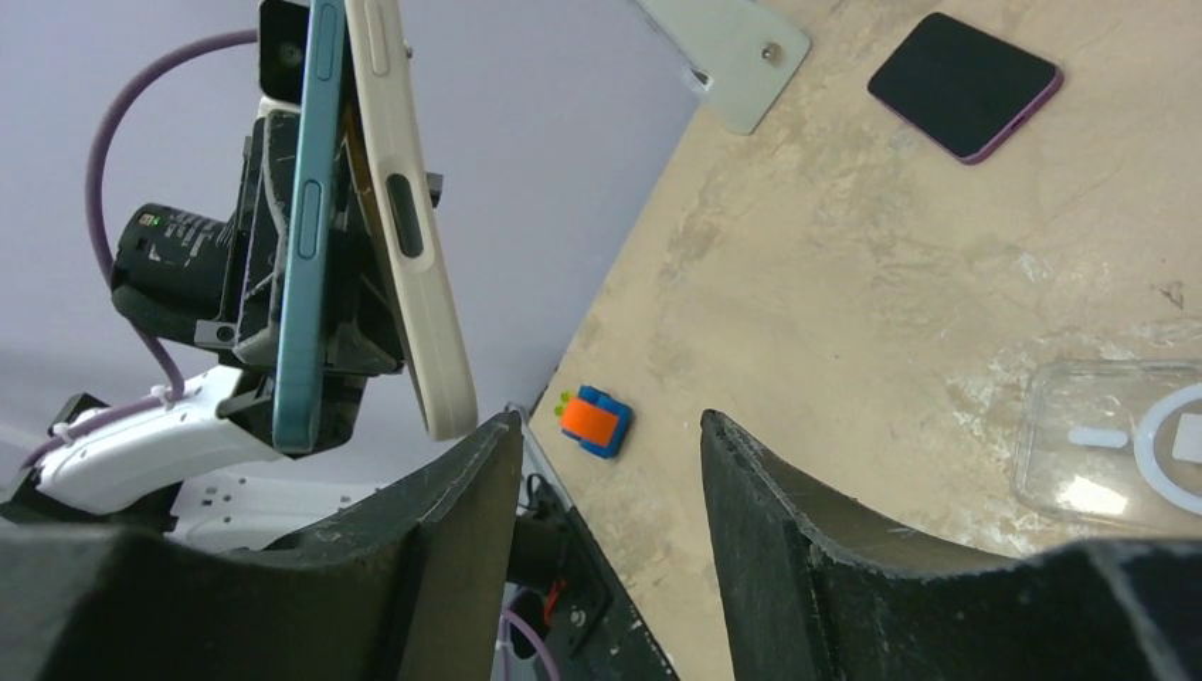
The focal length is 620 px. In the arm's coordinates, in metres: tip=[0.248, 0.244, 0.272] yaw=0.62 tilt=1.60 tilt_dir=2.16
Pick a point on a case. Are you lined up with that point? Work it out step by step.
Case: pixel (411, 213)
Going straight down, the gripper lands at: (1082, 676)
Offset right in the picture ≈ 0.010 m (measured in the arm's xy plane; from this camera angle, the point appears left of the landing spot)
Offset up in the picture ≈ 0.033 m
Picture right, in the arm's axes = (cos(yaw), sin(yaw)) = (cos(0.62), sin(0.62)) = (0.814, 0.581)
Picture up, in the arm's axes = (-sin(yaw), cos(yaw)) = (-0.581, 0.814)
Move = offset right × picture right + offset up × picture up = 0.010 × (0.814, 0.581) + 0.033 × (-0.581, 0.814) = (-0.011, 0.033) m
New position = tip + move = (0.248, 0.244) + (-0.011, 0.033) = (0.237, 0.277) m
Length of the move = √((-0.011)² + 0.033²) = 0.035 m
Lined up (within 0.02 m)? 0.035 ≥ 0.02, so no
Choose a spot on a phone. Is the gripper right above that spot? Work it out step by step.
Phone: pixel (305, 213)
Going straight down, the gripper lands at: (1082, 676)
Offset right in the picture ≈ 0.000 m
Offset up in the picture ≈ 0.028 m
Picture right, in the arm's axes = (cos(yaw), sin(yaw)) = (cos(0.62), sin(0.62)) = (0.814, 0.581)
Picture up, in the arm's axes = (-sin(yaw), cos(yaw)) = (-0.581, 0.814)
Move = offset right × picture right + offset up × picture up = 0.000 × (0.814, 0.581) + 0.028 × (-0.581, 0.814) = (-0.016, 0.023) m
New position = tip + move = (0.248, 0.244) + (-0.016, 0.023) = (0.232, 0.267) m
Length of the move = √((-0.016)² + 0.023²) = 0.028 m
Lined up (within 0.02 m)? 0.028 ≥ 0.02, so no
